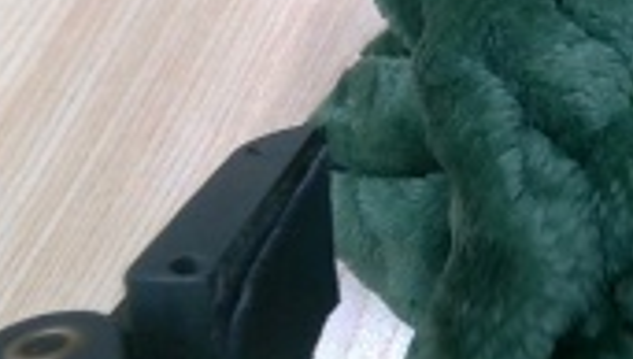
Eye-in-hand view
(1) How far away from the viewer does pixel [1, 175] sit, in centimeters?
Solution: I'd estimate 22.4 centimeters.
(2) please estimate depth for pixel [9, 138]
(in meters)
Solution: Somewhere near 0.225 meters.
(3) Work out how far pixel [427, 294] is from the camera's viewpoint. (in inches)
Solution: I'd estimate 5.5 inches.
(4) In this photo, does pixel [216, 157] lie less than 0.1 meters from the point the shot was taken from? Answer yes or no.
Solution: No.
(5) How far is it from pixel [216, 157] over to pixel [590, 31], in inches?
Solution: ~4.8 inches
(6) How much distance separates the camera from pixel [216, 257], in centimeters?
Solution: Close to 7.4 centimeters.
